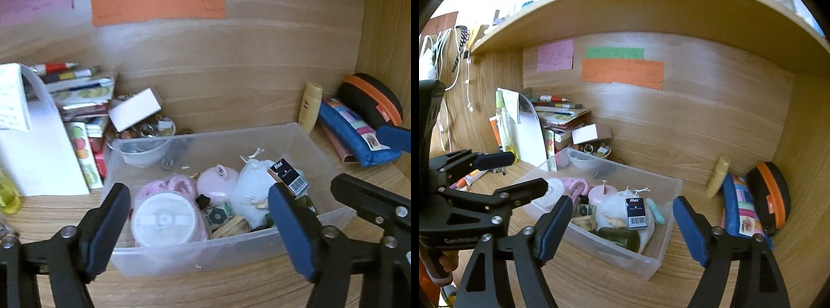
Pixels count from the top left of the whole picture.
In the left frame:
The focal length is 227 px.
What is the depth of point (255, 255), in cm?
19.8
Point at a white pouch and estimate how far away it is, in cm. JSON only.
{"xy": [252, 187], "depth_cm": 24.2}
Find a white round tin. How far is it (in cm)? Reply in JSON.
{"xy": [163, 221], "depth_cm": 19.1}
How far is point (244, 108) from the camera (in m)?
0.419
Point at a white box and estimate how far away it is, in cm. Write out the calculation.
Pixel: (136, 108)
Edge pixels: (128, 98), (140, 121)
Apparent size = √((140 - 128)² + (121 - 98)²) = 26 px
True size ≈ 3.6 cm
Distance = focal length · true size / apparent size = 227 · 3.6 / 26 = 31.4 cm
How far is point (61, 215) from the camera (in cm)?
25.4
